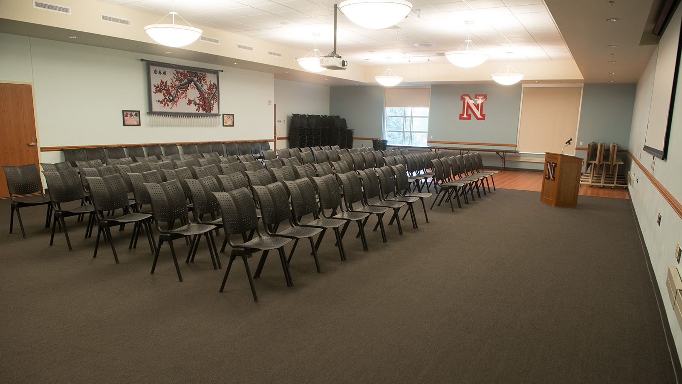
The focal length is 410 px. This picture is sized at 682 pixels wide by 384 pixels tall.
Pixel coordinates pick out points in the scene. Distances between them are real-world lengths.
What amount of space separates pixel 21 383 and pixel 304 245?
11.2 feet

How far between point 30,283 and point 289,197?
3.00 meters

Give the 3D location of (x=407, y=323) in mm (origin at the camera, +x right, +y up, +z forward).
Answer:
(559, -1108, 3445)

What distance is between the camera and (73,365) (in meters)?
2.78

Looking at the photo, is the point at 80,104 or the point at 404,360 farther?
the point at 80,104

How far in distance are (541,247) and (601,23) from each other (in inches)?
124

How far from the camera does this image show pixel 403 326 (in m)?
3.39

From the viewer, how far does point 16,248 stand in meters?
5.21

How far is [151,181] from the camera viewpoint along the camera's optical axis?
216 inches

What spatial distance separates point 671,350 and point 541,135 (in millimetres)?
13280

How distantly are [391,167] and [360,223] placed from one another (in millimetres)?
1950

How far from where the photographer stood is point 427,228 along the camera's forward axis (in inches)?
262

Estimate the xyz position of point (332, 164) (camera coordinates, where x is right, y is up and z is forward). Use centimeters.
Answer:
(-18, 56, 822)

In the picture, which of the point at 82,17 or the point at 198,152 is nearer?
the point at 82,17

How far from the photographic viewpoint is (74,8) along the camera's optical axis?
7578 millimetres

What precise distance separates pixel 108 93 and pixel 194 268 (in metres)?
7.17

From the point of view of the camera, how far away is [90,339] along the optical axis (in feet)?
10.2

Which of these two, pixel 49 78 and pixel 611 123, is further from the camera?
pixel 611 123

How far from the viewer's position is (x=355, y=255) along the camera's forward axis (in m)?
5.23

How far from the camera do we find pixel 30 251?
5117 millimetres

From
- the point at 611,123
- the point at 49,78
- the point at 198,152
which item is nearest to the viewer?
the point at 49,78

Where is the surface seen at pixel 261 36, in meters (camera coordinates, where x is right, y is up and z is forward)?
(-2.10, 4.10, 10.80)

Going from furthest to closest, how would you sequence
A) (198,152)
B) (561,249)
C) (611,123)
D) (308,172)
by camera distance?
(611,123)
(198,152)
(308,172)
(561,249)
